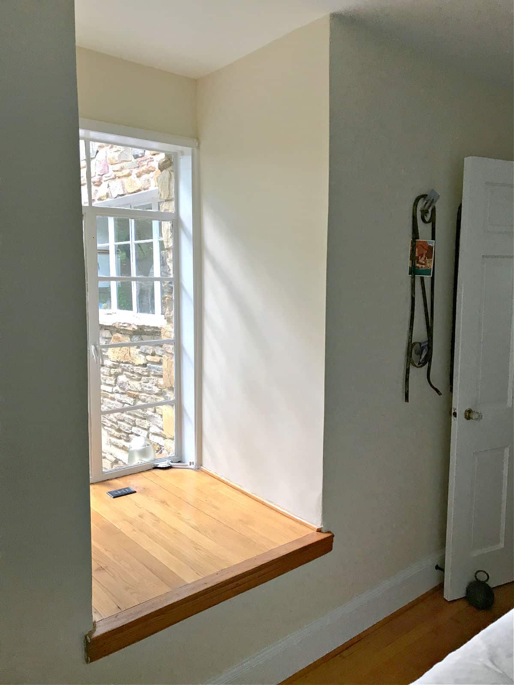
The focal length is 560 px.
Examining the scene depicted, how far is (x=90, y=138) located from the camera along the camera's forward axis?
258 centimetres

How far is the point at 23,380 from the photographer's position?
1509mm

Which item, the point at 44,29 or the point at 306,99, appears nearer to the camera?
the point at 44,29

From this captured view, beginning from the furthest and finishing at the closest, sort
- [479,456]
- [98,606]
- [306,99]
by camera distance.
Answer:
[479,456]
[306,99]
[98,606]

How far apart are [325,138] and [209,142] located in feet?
2.67

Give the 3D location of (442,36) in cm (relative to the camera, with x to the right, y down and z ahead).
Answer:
(75, -124, 226)

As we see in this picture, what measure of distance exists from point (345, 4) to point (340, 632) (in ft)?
8.35

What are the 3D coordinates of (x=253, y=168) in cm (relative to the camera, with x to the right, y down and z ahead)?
(-1, -80, 254)

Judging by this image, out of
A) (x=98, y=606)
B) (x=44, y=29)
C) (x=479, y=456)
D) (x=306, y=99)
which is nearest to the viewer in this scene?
(x=44, y=29)

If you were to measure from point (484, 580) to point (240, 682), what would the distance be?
1413 millimetres

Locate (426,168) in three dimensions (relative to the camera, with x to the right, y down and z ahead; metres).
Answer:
(0.78, -0.80, 2.55)

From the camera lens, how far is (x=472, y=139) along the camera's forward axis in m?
2.73

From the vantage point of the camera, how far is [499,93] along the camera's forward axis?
281cm

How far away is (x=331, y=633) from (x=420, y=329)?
1.42 metres

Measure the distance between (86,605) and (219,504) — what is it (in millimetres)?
978

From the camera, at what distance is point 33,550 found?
5.13 ft

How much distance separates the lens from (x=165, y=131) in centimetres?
273

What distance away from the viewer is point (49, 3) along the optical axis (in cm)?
145

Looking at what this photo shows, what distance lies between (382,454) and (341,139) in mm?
1392

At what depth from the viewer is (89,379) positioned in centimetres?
277

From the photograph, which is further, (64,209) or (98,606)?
(98,606)

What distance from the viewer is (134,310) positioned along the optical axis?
299 cm

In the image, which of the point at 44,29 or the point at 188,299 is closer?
the point at 44,29
